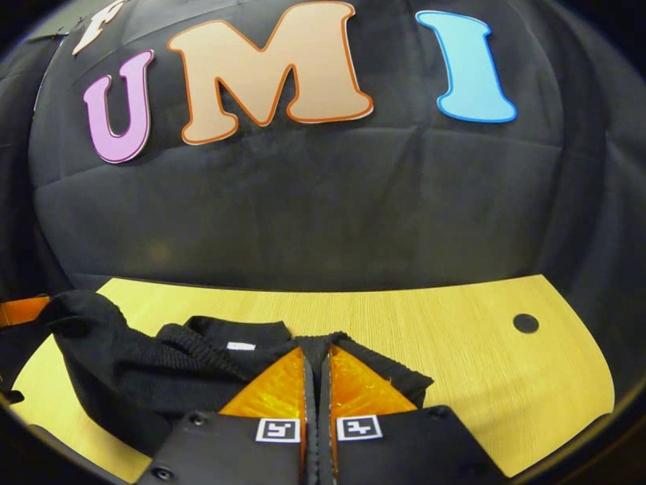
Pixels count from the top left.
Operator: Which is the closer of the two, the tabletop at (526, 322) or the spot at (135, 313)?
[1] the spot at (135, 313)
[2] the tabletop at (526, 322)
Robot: 2
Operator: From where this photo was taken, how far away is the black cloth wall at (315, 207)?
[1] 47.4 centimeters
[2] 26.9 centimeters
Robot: 1
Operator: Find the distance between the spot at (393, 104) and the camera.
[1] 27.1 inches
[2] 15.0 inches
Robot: 2
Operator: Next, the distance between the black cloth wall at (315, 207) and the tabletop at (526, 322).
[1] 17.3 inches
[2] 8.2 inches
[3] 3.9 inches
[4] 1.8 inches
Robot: 1
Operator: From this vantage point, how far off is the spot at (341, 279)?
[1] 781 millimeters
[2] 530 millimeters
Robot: 2
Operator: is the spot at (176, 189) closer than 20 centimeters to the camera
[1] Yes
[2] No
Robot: 2
